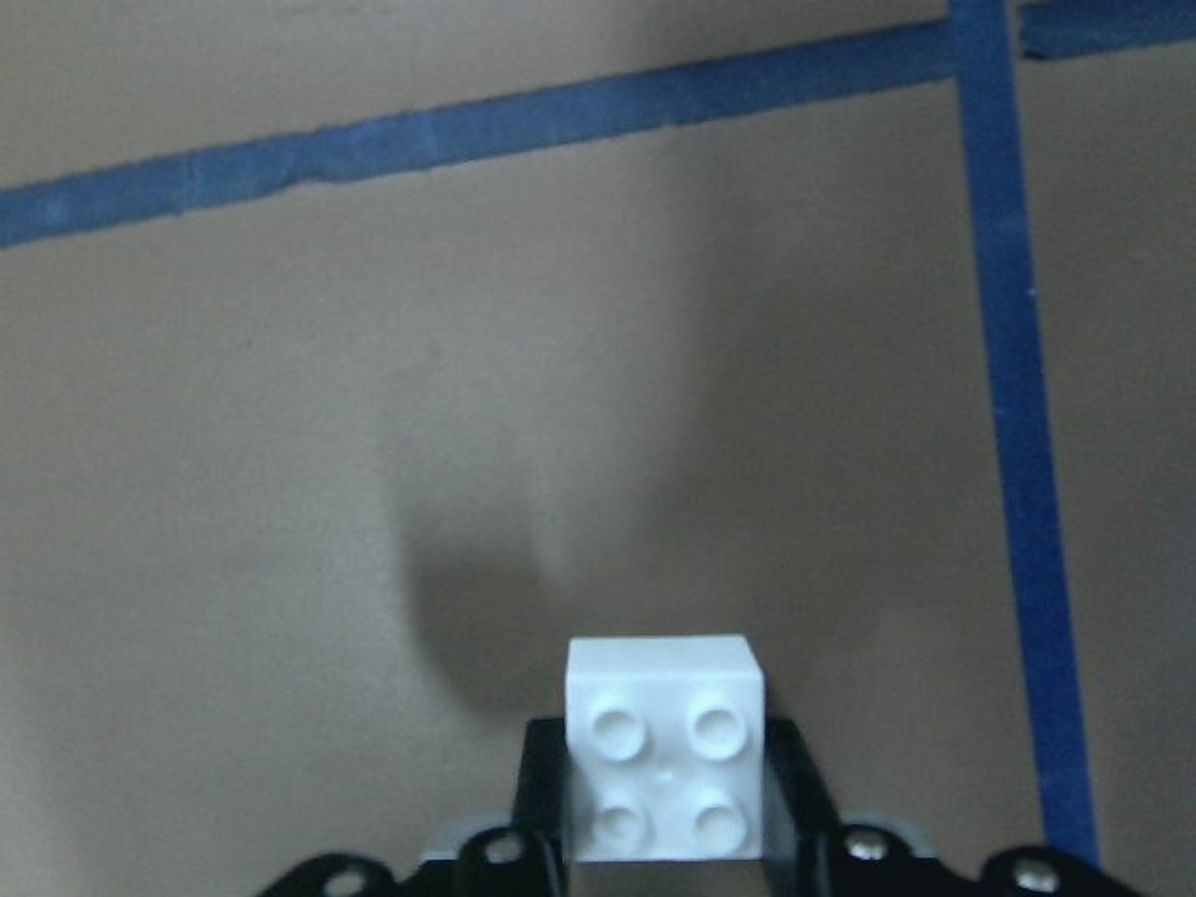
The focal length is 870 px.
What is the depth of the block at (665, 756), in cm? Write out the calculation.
Physical size ~ 3.7 cm
Edge pixels: (664, 638), (667, 859)
Size in pixels = sqrt((667 - 664)**2 + (859 - 638)**2) = 221 px
Depth = focal length * physical size / size in pixels = 870 * 3.7 / 221 = 14.6 cm
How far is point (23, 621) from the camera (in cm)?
18.2
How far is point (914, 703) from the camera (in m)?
0.18
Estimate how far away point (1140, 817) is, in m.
0.18
